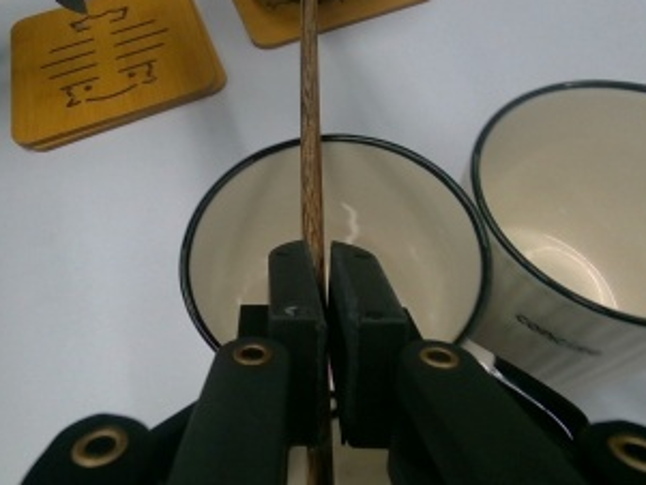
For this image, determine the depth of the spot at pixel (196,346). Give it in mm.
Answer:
About 221 mm.
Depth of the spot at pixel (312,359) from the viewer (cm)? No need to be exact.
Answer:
About 8 cm.
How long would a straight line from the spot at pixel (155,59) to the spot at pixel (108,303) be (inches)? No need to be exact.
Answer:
About 7 in.
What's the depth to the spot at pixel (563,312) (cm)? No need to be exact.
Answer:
About 13 cm.
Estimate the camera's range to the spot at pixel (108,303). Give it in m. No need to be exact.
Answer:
About 0.23 m.
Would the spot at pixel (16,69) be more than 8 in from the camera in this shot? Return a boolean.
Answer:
True
